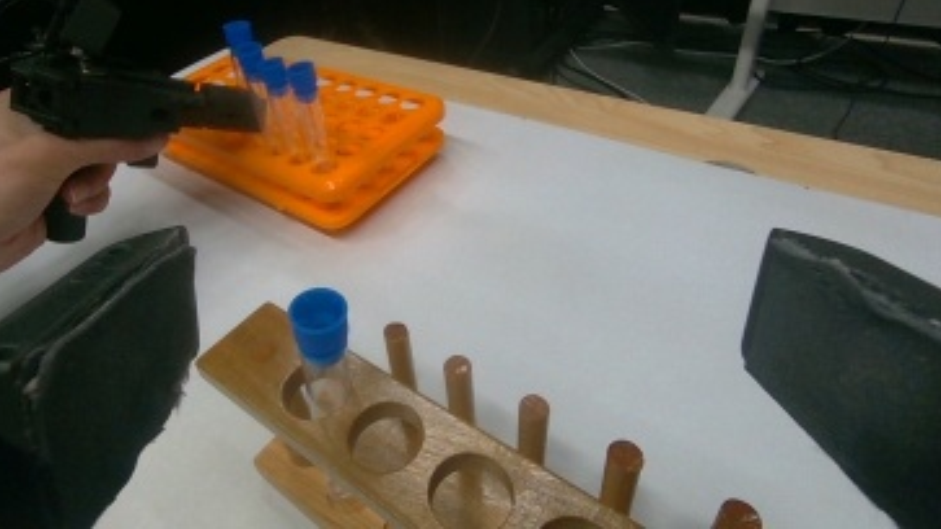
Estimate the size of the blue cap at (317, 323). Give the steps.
Real size ≈ 2.1 cm
Edges: (317, 289), (317, 364)
Size in pixels = 364 − 289 = 75 px
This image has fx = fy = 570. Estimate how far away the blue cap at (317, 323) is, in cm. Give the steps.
Depth = focal length × real size / size in pixels = 570 × 2.1 / 75 = 16.0 cm
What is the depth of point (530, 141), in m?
0.435
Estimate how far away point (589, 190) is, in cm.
37.9
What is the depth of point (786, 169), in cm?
40.1
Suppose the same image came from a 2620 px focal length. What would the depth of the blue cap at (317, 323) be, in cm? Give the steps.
Depth = focal length × real size / size in pixels = 2620 × 2.1 / 75 = 73.4 cm
